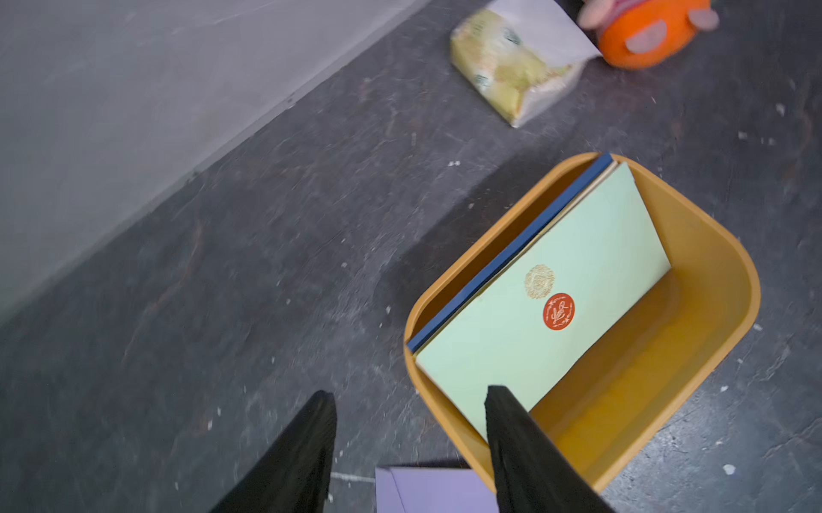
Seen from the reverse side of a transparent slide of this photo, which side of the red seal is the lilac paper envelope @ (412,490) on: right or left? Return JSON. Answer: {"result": "right"}
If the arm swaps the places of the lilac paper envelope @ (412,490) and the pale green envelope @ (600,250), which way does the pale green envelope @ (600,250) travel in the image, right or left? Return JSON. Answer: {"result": "left"}
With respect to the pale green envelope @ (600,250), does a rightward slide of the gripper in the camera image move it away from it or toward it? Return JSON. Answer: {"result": "toward it"}
